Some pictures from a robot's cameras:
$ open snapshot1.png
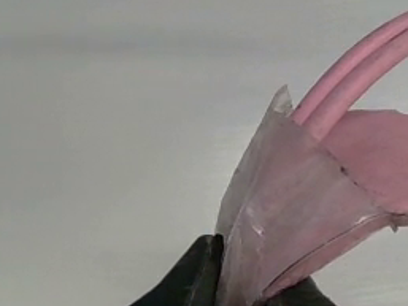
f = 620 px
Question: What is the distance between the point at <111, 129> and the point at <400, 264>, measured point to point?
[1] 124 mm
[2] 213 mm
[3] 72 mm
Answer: [2] 213 mm

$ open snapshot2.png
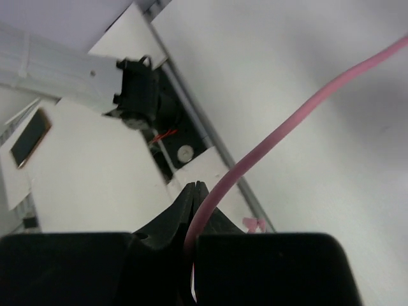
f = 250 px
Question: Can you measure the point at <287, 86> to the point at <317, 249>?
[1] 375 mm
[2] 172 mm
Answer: [1] 375 mm

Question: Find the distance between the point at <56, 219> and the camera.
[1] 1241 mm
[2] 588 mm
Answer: [2] 588 mm

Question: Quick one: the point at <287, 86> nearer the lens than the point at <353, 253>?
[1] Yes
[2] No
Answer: [2] No

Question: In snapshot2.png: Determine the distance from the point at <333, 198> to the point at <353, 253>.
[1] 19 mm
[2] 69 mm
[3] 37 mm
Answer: [2] 69 mm

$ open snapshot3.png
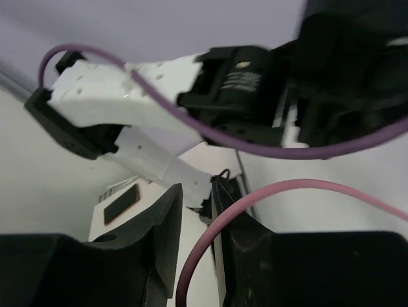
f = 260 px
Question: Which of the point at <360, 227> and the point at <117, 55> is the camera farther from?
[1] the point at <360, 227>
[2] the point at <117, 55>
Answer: [2] the point at <117, 55>

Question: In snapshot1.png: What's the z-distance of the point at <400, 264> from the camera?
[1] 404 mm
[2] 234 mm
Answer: [1] 404 mm

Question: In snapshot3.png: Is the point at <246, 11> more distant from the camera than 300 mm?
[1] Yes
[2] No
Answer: [1] Yes

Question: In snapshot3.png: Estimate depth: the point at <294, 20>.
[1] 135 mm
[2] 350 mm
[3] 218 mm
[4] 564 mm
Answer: [4] 564 mm

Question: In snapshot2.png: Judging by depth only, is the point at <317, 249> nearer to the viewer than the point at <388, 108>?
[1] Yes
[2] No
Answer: [1] Yes

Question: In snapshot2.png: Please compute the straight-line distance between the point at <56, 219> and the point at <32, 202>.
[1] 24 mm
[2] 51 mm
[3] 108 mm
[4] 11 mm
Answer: [3] 108 mm

